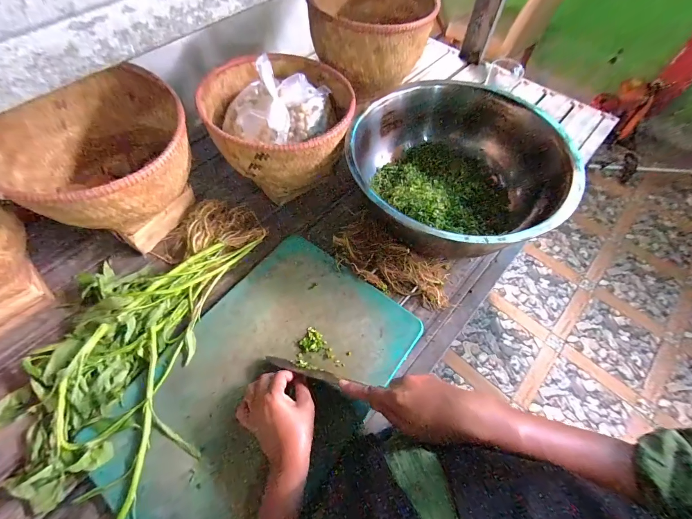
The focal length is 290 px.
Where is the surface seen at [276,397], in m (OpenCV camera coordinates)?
(-0.088, 0.174, 0.368)

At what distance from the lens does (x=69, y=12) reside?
129 mm

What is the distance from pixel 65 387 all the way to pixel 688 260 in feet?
9.757

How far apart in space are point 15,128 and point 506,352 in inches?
67.52

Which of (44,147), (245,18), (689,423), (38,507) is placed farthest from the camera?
(689,423)

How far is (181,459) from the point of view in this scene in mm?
386

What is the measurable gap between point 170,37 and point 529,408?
1.647 m

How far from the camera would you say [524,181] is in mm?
546

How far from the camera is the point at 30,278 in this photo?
48.9 cm

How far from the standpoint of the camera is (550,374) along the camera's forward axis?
136.8cm

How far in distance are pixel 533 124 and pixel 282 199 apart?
504mm

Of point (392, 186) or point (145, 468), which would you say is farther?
point (392, 186)

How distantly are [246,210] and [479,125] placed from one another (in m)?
0.514

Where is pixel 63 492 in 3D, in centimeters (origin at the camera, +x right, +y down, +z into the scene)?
(-36.2, 29.9, 37.4)

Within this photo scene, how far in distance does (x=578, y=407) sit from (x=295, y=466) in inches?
59.62

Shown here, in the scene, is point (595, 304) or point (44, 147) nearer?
point (44, 147)

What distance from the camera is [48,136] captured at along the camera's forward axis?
498mm

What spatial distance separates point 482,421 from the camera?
1.008ft

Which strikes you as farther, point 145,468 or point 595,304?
point 595,304

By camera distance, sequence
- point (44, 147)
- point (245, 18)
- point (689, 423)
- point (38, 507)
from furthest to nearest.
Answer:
1. point (689, 423)
2. point (245, 18)
3. point (44, 147)
4. point (38, 507)

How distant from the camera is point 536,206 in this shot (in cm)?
52.8

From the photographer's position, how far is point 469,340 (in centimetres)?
139.2

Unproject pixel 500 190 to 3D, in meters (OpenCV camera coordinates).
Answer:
(0.307, -0.137, 0.580)
